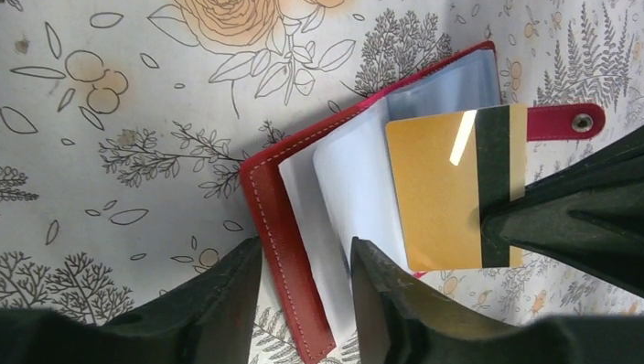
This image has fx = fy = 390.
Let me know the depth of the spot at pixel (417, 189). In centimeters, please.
17.7 centimeters
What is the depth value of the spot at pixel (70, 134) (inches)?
4.3 inches
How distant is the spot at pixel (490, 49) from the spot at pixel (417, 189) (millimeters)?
91 millimeters
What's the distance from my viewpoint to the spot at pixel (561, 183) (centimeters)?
16.2 centimeters
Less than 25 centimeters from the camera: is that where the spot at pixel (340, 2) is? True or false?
true
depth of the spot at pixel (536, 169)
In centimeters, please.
27.2 centimeters
